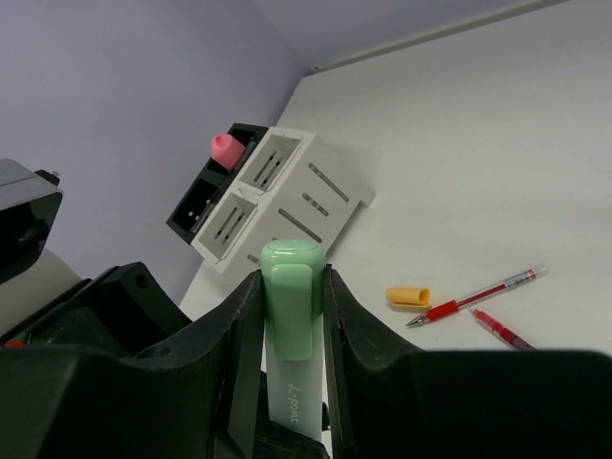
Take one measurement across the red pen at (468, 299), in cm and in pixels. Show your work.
True size ≈ 13.5 cm
Edge pixels: (406, 325), (546, 268)
Size in pixels = √((546 − 406)² + (325 − 268)²) = 151 px
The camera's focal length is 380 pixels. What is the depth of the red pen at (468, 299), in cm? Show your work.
Depth = focal length × true size / size in pixels = 380 × 13.5 / 151 = 34.0 cm
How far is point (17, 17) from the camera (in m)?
0.510
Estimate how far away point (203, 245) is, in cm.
45.9
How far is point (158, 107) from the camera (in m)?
0.641
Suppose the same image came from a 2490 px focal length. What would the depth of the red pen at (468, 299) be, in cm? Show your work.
Depth = focal length × true size / size in pixels = 2490 × 13.5 / 151 = 222.6 cm
